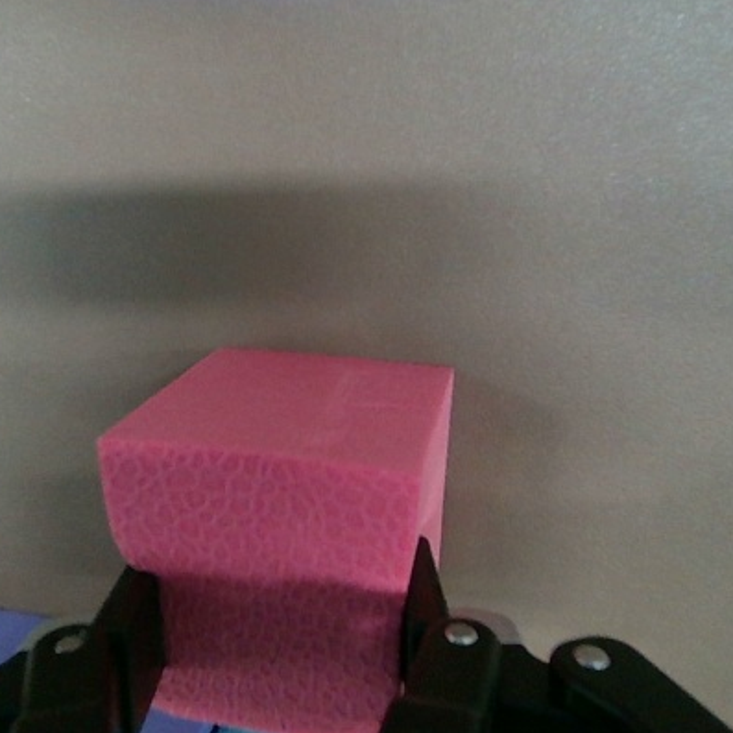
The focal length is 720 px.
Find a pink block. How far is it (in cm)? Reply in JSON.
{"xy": [276, 482], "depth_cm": 12.0}
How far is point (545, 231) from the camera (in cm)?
16.1
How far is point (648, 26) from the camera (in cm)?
14.6
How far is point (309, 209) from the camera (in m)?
0.17
